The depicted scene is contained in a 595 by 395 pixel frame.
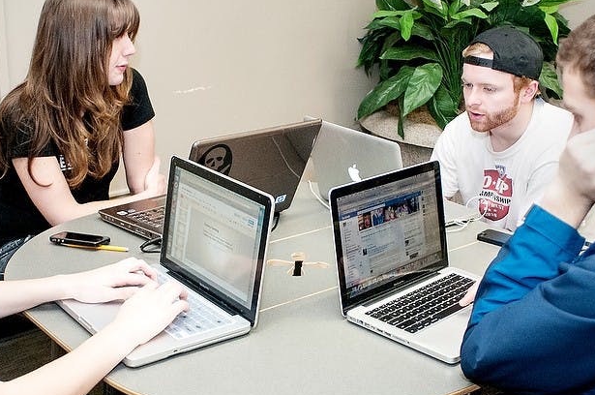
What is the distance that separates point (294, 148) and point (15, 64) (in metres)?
1.50

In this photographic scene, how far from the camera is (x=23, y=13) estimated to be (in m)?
3.10

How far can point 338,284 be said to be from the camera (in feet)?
5.43

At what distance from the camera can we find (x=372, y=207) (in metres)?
1.61

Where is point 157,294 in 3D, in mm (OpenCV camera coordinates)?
(-268, 186, 1489)

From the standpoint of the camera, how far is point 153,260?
6.25ft

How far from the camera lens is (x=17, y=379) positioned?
1.26 m

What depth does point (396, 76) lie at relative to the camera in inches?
164

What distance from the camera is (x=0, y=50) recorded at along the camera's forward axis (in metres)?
3.05

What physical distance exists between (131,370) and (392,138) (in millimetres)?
3004

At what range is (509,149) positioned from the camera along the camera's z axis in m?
2.41

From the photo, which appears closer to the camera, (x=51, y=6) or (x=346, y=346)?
(x=346, y=346)

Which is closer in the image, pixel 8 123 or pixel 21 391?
pixel 21 391

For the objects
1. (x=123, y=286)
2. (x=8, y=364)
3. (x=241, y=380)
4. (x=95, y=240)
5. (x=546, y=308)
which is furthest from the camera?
(x=8, y=364)

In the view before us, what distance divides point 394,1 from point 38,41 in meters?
2.37

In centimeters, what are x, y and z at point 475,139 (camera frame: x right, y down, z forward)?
(56, -18, 251)

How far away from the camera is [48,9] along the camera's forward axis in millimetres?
2331

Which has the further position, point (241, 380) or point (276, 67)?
point (276, 67)

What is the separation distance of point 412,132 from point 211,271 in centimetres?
272

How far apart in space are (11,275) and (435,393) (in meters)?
1.03

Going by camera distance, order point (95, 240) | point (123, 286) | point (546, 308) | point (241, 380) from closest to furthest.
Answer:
1. point (546, 308)
2. point (241, 380)
3. point (123, 286)
4. point (95, 240)

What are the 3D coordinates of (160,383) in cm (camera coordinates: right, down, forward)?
(-24, 32, 135)

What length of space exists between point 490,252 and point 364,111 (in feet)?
7.81
